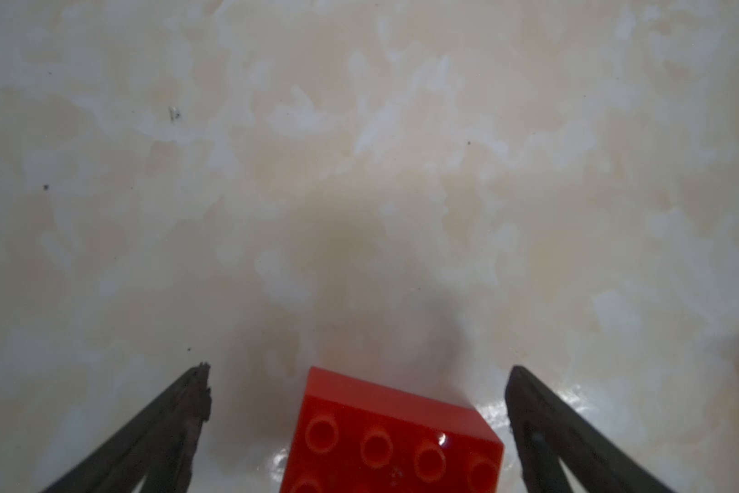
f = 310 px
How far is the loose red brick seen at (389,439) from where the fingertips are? 1.5 centimeters.
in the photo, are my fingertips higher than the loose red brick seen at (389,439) Yes.
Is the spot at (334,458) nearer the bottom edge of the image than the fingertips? Yes.
